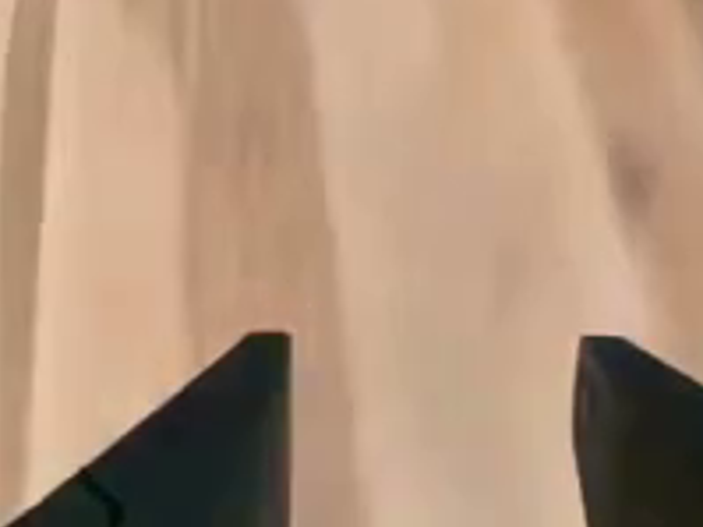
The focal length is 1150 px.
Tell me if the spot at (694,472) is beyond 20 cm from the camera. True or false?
False
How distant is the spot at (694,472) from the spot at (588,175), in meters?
Roughly 0.29 m
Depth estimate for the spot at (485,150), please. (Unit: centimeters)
Roughly 37 cm
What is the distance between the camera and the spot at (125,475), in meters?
Roughly 0.07 m
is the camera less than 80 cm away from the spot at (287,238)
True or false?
True
